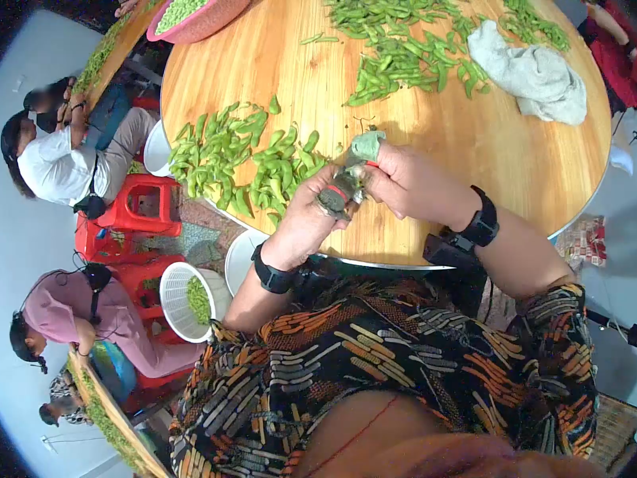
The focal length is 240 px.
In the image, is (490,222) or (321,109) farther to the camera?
(321,109)

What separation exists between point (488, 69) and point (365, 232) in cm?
33.9

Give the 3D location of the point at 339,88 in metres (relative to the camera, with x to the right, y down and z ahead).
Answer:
(0.030, -0.231, 0.322)

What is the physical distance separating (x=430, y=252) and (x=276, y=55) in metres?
0.418

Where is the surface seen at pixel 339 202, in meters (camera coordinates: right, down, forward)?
(0.021, -0.035, 0.238)

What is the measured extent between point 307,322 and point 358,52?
0.408 metres

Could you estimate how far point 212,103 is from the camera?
1.267 ft

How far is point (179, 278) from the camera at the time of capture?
1.162m

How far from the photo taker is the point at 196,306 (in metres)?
1.221

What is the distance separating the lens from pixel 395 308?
24.8 centimetres

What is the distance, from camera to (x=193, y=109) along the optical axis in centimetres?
40.1

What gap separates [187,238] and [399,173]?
1.416 meters

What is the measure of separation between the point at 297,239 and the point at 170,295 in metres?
1.222

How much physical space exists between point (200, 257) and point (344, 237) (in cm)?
121.5

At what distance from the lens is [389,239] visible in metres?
0.310

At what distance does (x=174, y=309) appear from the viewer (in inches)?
44.37

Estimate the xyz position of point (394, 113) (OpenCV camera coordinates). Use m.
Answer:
(0.107, -0.180, 0.303)

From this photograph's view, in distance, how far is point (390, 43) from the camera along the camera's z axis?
0.943 feet

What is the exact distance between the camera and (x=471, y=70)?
0.261 meters
